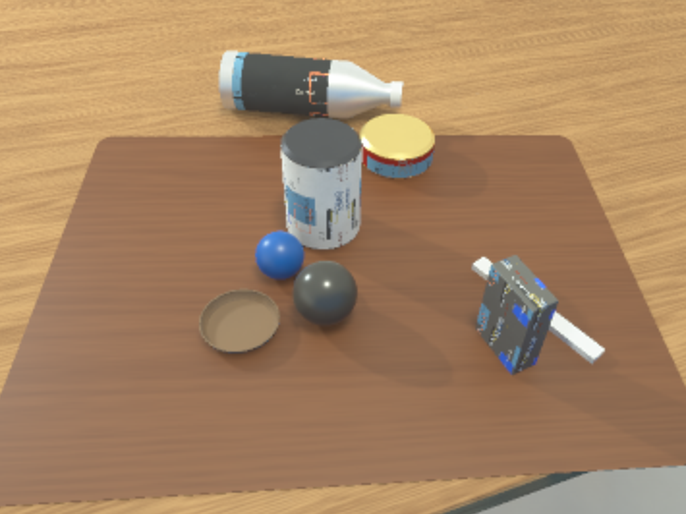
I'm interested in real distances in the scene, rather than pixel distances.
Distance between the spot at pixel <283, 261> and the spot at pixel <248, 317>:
2 in
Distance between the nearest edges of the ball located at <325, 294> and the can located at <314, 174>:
2 in
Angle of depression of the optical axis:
46 degrees
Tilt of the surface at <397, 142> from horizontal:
0 degrees
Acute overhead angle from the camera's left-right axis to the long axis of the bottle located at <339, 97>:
7 degrees
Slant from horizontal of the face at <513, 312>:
90 degrees
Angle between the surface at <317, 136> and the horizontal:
0 degrees
